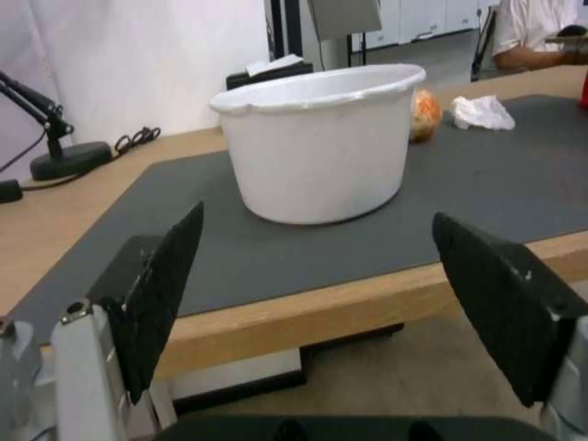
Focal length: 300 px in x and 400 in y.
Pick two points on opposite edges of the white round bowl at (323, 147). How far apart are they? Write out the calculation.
True size ≈ 17.5 cm
Edge pixels: (231, 163), (409, 133)
Apparent size = √((409 - 231)² + (163 - 133)²) = 181 px
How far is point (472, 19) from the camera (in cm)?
281.8
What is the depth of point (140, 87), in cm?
74.2
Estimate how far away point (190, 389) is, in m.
1.096
